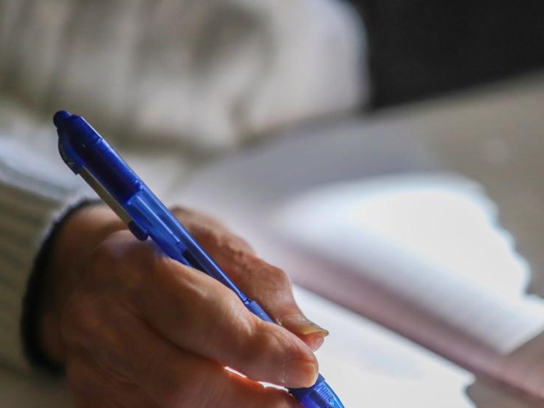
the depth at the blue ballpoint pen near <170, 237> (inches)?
approximately 16.5 inches
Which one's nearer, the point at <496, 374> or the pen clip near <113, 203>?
the pen clip near <113, 203>
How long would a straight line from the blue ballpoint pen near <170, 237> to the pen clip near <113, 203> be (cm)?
approximately 2.0 centimeters
